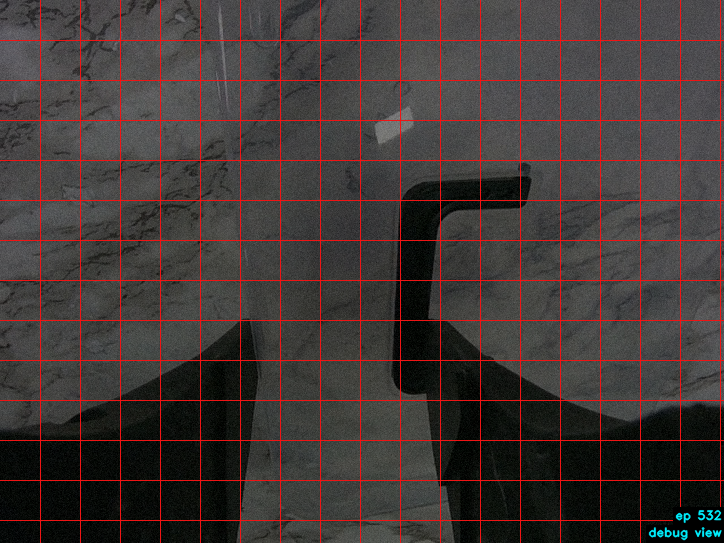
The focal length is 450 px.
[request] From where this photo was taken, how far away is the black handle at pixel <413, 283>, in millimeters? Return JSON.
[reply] {"value_mm": 164}
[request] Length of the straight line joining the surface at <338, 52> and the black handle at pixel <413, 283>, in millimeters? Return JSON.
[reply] {"value_mm": 82}
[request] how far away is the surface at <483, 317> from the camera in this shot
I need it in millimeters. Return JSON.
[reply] {"value_mm": 194}
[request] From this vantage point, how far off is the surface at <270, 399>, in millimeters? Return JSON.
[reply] {"value_mm": 210}
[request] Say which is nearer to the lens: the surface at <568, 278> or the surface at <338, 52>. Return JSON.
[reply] {"value": "surface at <338, 52>"}
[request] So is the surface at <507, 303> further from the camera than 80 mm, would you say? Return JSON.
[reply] {"value": true}
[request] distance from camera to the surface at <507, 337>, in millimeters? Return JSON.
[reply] {"value_mm": 200}
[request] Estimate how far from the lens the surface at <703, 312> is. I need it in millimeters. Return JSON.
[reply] {"value_mm": 199}
